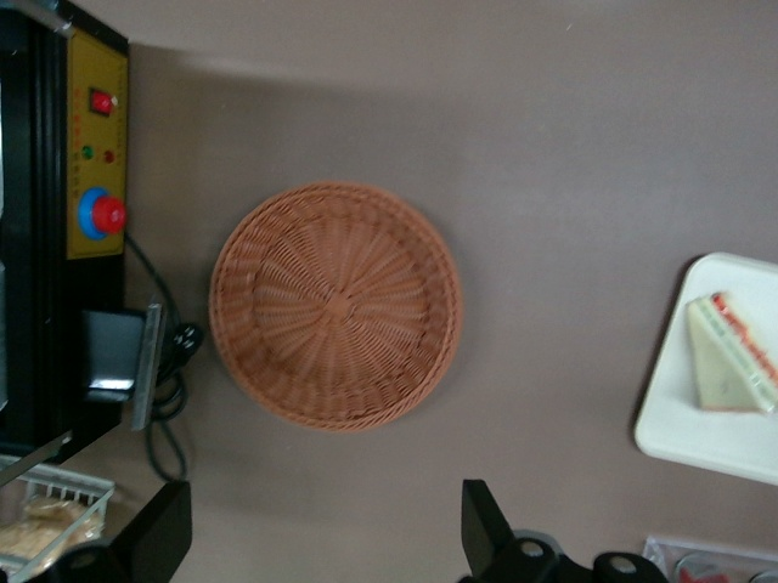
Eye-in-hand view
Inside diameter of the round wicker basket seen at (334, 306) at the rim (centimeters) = 27.1
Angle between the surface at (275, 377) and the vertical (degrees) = 44
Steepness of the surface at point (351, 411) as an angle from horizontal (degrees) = 49
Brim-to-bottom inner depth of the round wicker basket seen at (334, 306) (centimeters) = 4.2
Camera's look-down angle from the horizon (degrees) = 81
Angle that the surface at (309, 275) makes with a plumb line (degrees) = 88
